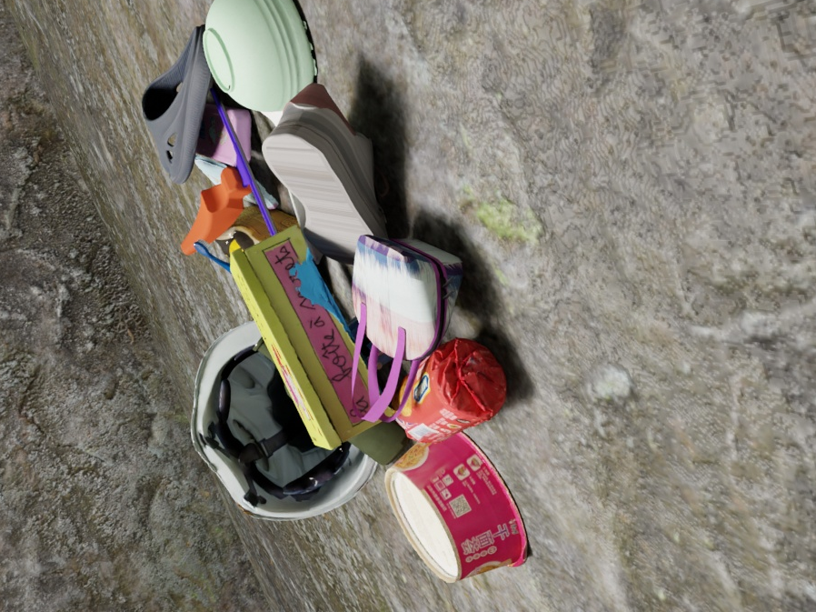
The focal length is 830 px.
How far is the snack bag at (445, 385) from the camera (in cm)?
79.3
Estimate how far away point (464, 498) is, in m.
0.88
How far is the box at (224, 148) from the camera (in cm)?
116.2
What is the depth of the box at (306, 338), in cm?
87.4
